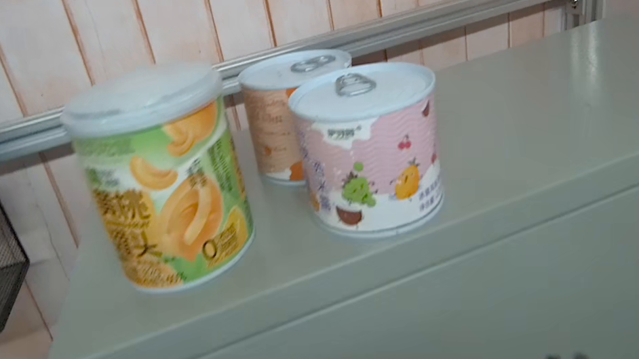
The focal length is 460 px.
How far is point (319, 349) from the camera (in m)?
0.228
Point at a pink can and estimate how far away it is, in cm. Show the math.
Position in the image: (365, 112)
Endpoints: (303, 155), (437, 145)
Size in pixels = sqrt((437 - 303)^2 + (155 - 145)^2) = 134 px
Physical size: about 6.5 cm
Distance = focal length * physical size / size in pixels = 460 * 6.5 / 134 = 22.3 cm
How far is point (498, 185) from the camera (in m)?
0.245
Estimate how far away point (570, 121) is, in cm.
29.2
